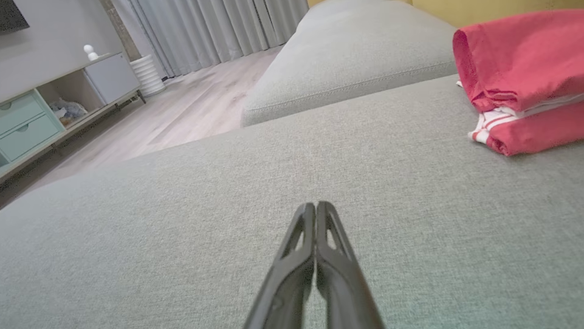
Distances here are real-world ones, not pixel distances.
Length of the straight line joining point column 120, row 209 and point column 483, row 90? Straight line: 0.381 m.
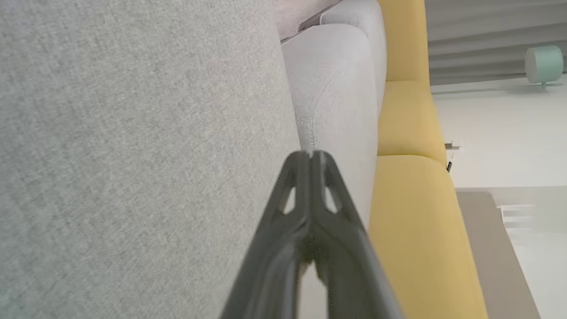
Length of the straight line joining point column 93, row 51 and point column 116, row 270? Straight line: 0.082 m.
